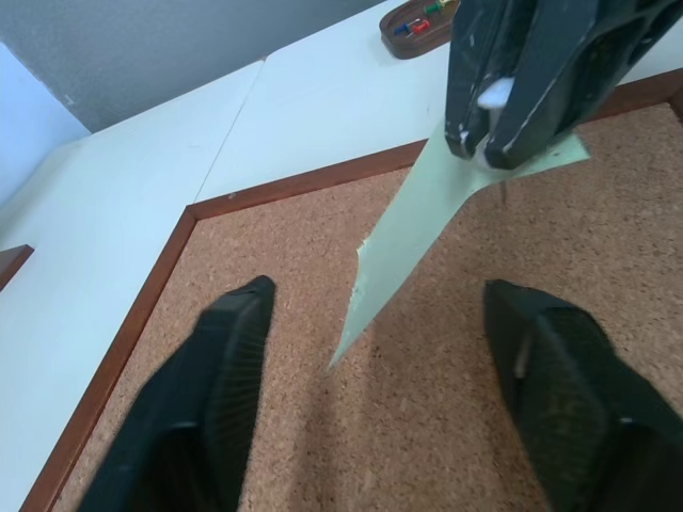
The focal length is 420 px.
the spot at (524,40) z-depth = 0.067m.
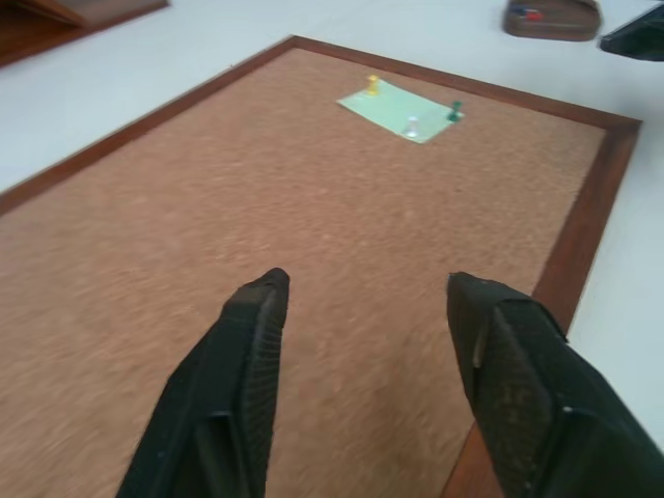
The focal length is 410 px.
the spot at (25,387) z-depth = 0.158m.
